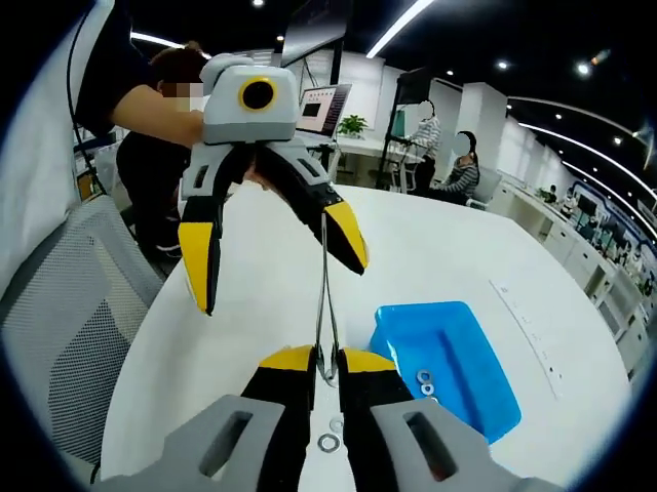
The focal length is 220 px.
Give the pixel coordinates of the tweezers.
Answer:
(325, 287)

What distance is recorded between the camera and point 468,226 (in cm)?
57.8

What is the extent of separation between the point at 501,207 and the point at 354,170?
2.11 meters

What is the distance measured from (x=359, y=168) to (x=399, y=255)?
8.310 feet

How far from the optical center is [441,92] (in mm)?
3106

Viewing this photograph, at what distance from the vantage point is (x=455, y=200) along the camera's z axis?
168.1 cm

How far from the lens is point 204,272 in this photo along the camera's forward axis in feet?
0.31

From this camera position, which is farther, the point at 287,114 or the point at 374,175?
the point at 374,175

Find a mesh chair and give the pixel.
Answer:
(63, 358)

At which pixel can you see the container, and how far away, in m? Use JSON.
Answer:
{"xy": [463, 342], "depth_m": 0.203}

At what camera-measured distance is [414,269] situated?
1.165 feet

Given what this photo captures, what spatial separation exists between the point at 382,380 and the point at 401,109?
1.93 meters

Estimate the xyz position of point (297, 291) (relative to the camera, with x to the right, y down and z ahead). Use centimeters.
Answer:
(-4.5, 5.6, 28.1)

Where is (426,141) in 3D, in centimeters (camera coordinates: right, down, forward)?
(95.3, -107.5, 181.8)

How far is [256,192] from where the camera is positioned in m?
0.56

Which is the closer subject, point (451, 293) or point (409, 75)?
point (451, 293)

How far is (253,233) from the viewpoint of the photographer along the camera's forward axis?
0.39 metres

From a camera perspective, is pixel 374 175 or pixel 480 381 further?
pixel 374 175

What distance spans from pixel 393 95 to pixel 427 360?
15.327 feet

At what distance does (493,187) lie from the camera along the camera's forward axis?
161.7 centimetres
